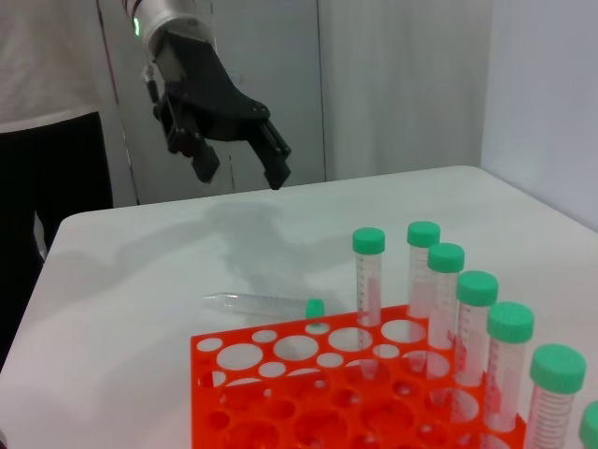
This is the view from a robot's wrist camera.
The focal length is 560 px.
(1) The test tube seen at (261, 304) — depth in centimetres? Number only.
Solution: 53.4
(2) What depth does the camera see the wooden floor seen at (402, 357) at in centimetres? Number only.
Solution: Not visible.
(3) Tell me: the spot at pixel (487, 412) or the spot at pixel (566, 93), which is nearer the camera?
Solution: spot at pixel (487, 412)
